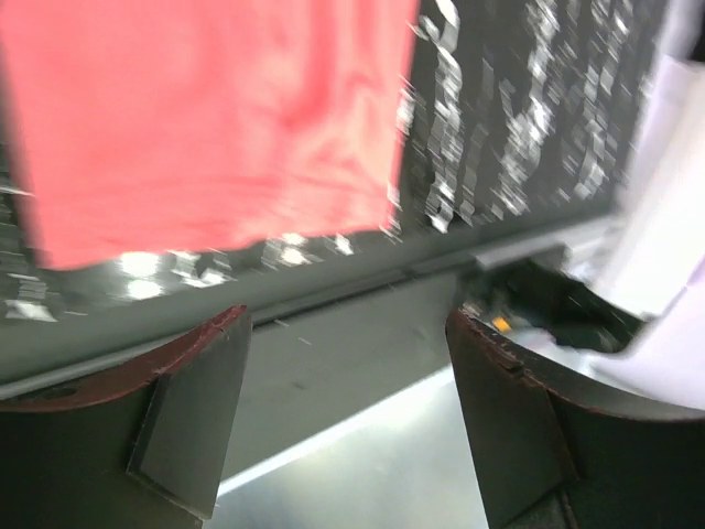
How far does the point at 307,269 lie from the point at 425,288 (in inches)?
5.20

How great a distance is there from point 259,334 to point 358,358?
0.103m

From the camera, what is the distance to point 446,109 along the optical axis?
1.134 feet

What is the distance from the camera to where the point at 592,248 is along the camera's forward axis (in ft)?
1.946

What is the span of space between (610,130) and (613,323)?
0.281 m

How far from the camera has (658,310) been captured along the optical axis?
34.1cm

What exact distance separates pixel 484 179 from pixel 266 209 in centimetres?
22.8

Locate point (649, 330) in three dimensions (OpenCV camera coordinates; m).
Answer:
(0.247, 0.051, 0.355)

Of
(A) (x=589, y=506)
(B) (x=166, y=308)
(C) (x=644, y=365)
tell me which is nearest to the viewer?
(A) (x=589, y=506)

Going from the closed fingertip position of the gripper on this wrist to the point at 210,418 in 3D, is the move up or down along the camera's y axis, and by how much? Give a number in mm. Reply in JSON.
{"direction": "down", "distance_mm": 20}

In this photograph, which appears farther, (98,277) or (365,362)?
(365,362)

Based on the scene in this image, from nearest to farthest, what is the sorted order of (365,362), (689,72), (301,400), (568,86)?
(301,400)
(365,362)
(568,86)
(689,72)

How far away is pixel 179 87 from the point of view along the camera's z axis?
215 millimetres

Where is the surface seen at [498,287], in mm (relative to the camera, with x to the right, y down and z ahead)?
(153, 20, 456)

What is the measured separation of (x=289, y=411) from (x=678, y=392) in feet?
1.961

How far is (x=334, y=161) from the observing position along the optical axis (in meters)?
0.285

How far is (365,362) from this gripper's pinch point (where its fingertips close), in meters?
0.236

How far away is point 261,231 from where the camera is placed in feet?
0.900

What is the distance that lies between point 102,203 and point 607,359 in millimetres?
748

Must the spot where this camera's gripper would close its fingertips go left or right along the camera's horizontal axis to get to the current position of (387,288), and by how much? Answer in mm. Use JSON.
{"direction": "right", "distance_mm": 30}

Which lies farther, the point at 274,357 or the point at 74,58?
the point at 274,357

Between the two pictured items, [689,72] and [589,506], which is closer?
[589,506]

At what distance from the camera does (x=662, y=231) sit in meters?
0.306

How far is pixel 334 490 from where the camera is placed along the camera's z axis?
1.347ft

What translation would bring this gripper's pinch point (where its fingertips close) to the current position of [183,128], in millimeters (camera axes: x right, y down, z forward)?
(-86, -91, 70)

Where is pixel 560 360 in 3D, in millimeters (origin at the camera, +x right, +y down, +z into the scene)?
(309, 139, 641)

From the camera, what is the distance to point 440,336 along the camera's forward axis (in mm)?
430
